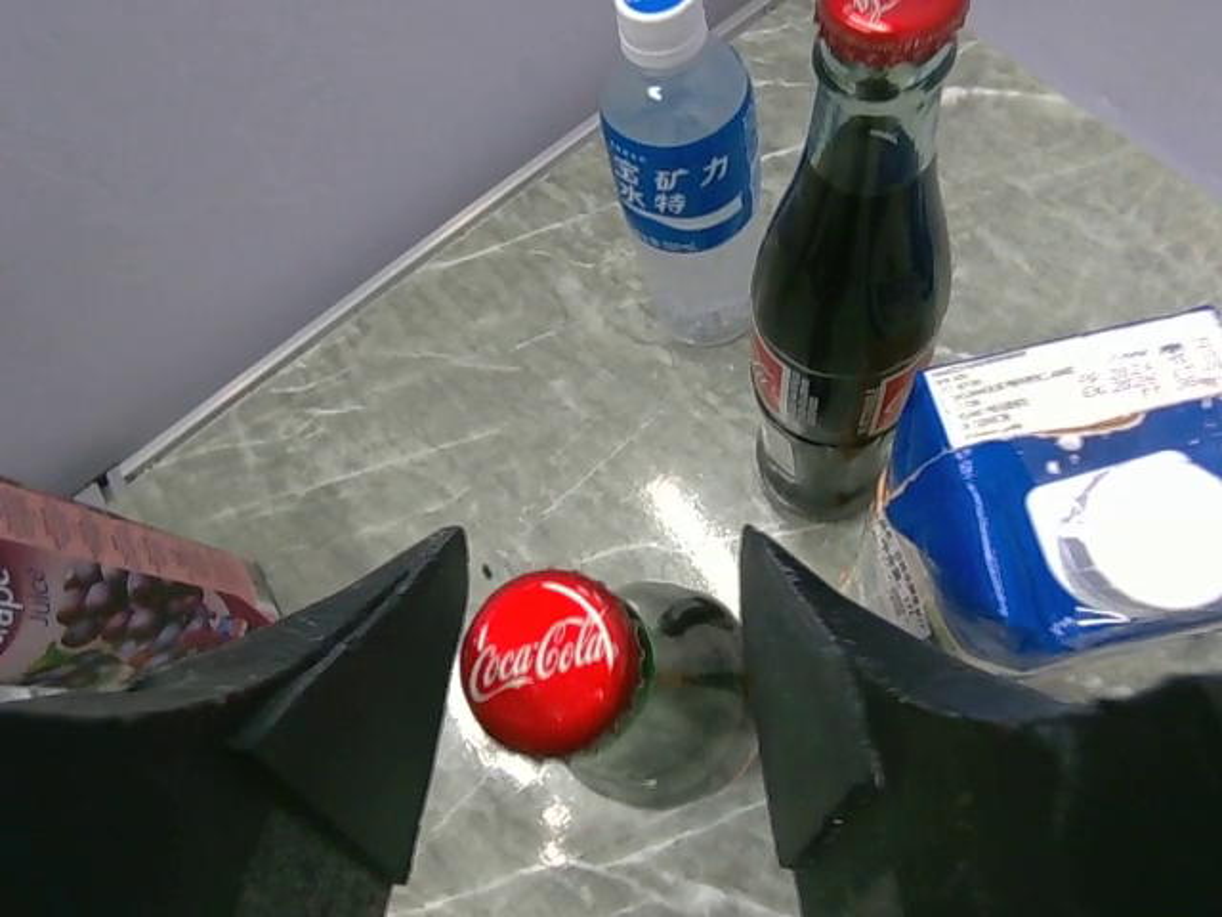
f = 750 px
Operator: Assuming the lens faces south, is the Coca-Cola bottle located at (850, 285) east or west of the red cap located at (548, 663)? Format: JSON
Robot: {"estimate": "west"}
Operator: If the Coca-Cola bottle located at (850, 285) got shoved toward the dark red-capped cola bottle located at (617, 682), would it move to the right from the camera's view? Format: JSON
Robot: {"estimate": "no"}
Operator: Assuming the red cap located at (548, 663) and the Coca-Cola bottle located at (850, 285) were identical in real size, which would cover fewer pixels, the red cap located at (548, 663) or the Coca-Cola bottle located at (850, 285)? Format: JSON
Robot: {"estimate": "the Coca-Cola bottle"}
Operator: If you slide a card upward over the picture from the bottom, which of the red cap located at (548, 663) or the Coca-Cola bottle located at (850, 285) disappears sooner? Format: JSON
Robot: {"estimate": "the red cap"}
